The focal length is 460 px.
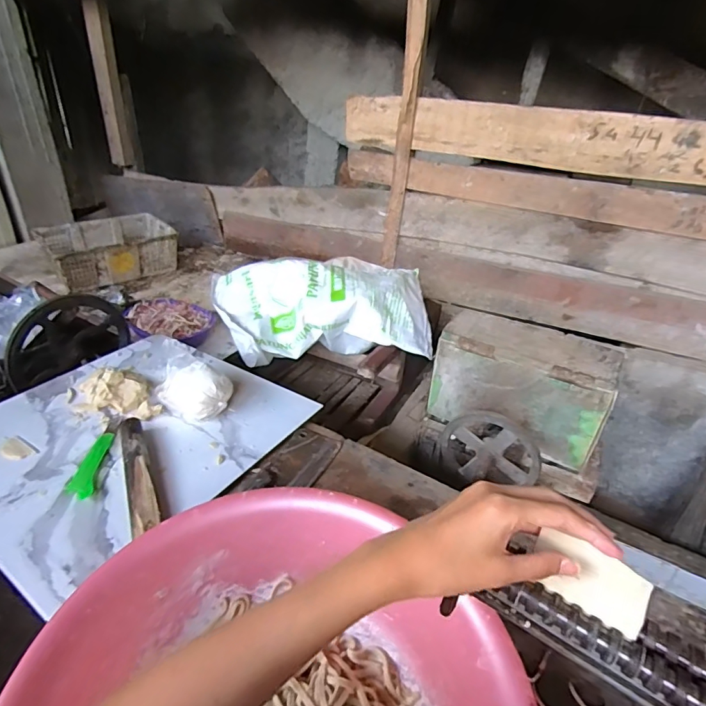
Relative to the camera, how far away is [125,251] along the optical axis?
175.0 cm

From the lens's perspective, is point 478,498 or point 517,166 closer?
point 478,498

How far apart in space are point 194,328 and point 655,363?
148.9cm

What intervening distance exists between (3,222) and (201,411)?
1842mm

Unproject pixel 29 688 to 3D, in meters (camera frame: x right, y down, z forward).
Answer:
(-0.262, 0.271, 0.376)

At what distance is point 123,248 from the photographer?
1744 mm

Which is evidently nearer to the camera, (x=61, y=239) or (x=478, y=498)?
(x=478, y=498)

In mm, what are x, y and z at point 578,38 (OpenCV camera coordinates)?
(1096, -1532, 2214)

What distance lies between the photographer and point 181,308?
1481 millimetres

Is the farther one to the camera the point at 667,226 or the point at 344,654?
the point at 667,226

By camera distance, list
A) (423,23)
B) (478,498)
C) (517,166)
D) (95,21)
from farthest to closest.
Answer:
(95,21)
(517,166)
(423,23)
(478,498)

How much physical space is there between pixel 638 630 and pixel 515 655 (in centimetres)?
14.3

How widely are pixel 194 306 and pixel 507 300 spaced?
1104mm

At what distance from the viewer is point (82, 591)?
440mm

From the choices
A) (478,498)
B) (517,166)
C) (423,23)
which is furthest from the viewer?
(517,166)

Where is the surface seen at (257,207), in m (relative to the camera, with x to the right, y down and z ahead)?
(-0.426, -0.649, 2.018)

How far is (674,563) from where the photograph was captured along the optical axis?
4.429ft

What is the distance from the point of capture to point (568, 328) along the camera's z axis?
5.483 feet

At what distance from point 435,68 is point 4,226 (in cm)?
226.9

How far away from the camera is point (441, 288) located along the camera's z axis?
1823mm

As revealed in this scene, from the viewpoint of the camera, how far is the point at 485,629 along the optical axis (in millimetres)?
432

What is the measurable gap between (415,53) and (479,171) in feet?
1.397

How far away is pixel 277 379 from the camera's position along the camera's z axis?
1604 millimetres
